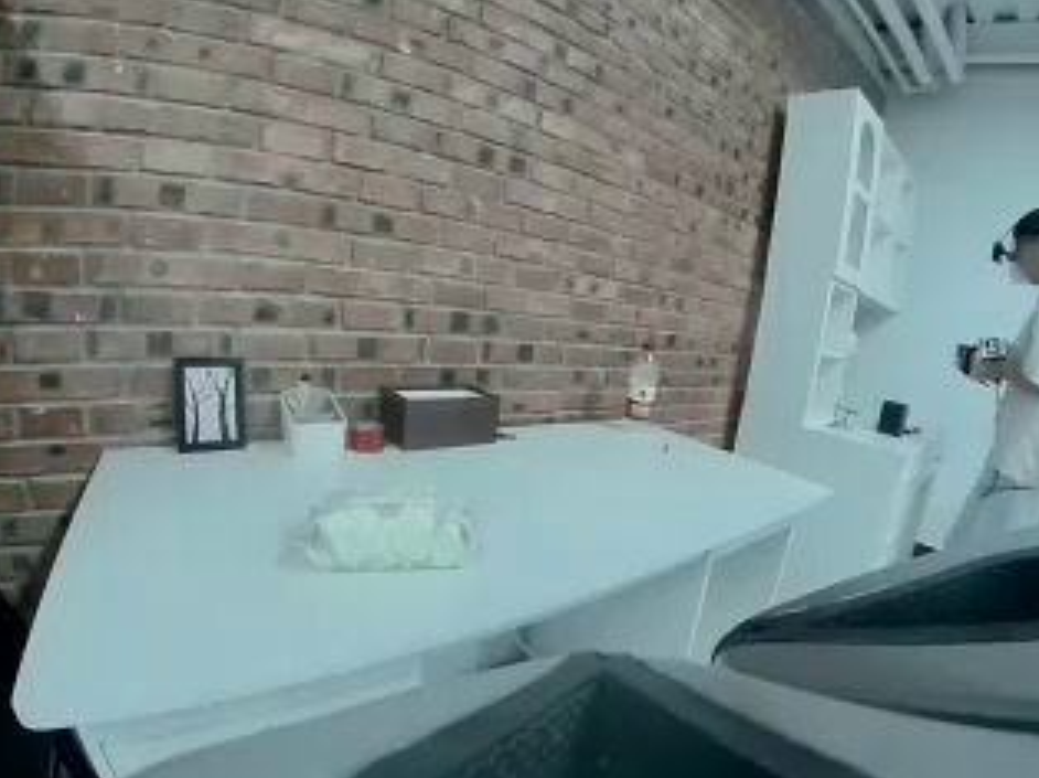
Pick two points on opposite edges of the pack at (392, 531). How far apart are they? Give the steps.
Real size ≈ 17.5 cm
Edges: (302, 531), (474, 531)
Size in the image = 474 - 302 = 172 px
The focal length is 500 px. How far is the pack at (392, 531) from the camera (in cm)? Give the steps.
Depth = focal length * real size / size in the image = 500 * 17.5 / 172 = 50.9 cm
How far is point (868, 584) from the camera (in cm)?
10.5
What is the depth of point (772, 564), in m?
1.052
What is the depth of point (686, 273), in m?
1.464
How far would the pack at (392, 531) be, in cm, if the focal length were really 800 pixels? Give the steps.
Depth = focal length * real size / size in the image = 800 * 17.5 / 172 = 81.4 cm
